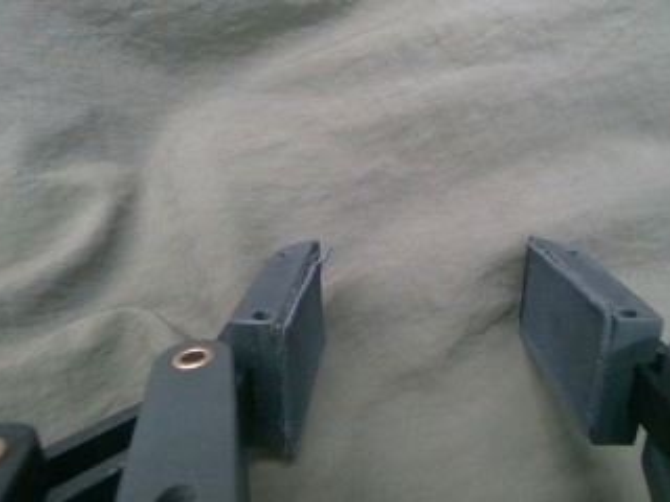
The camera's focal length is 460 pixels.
### The point at (277, 436) and the point at (509, 270): which of them is farther from the lens?
the point at (509, 270)

### Please tell me the depth of the shorts @ (457, 134) as seen from the camera.
0.119 metres

### Looking at this photo, would you say the point at (534, 454) is nearer to the camera than the point at (289, 203)?
yes

### Is the separation between the point at (388, 76) and the camera under 0.3 metres?
yes

### distance camera the point at (641, 28)
0.120 metres

### does the point at (635, 183) exceed 0.2 metres in distance from the camera
no

